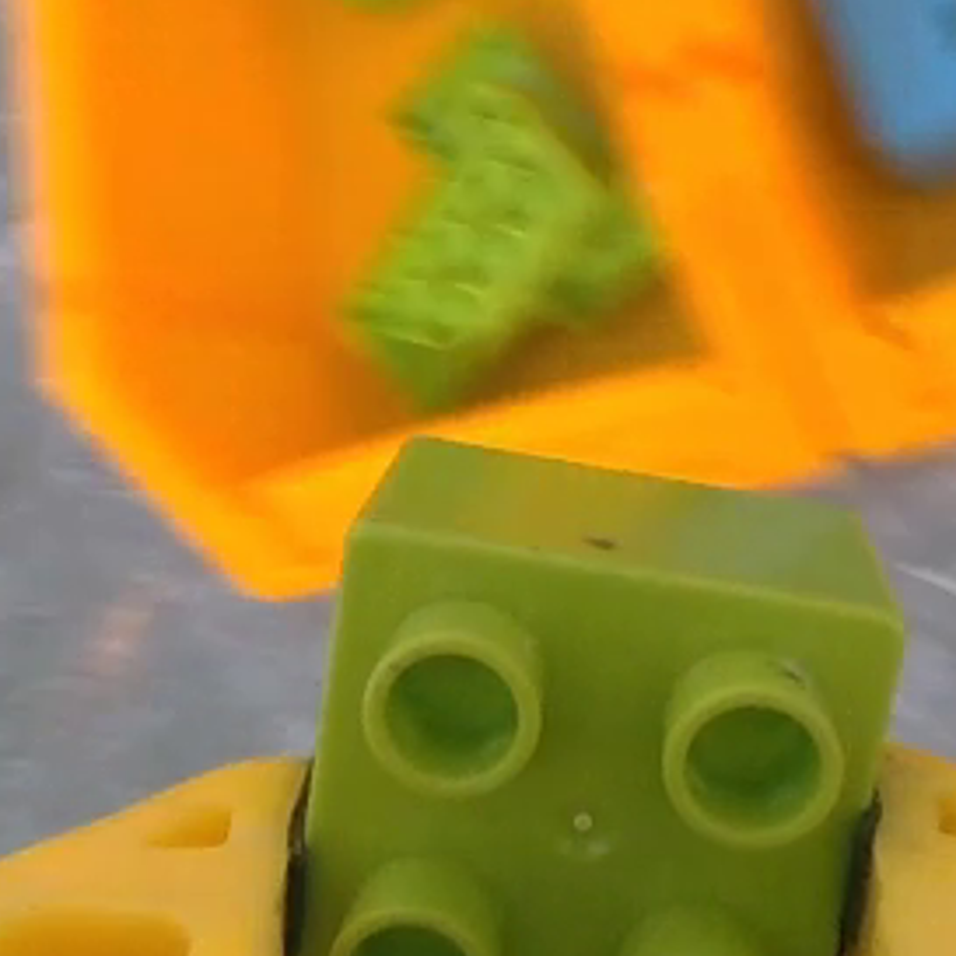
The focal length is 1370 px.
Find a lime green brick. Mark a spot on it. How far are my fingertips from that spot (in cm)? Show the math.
Where the fingertips would meet: pixel (587, 825), depth ≈ 9.3 cm
Lime green brick: pixel (604, 677), depth ≈ 8.0 cm
Ahead = object depth - fingertip depth = 8.0 - 9.3 = -1.3 cm
Right of the fingertips ≈ 0.1 cm
Down from the fingertips ≈ -1.4 cm
Total distance = sqrt(ahead^2 + right^2 + down^2) = sqrt((-1.3)^2 + 0.1^2 + (-1.4)^2) = 1.9 cm
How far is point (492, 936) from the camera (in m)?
0.080
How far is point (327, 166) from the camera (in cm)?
30.7
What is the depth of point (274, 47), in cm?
30.8
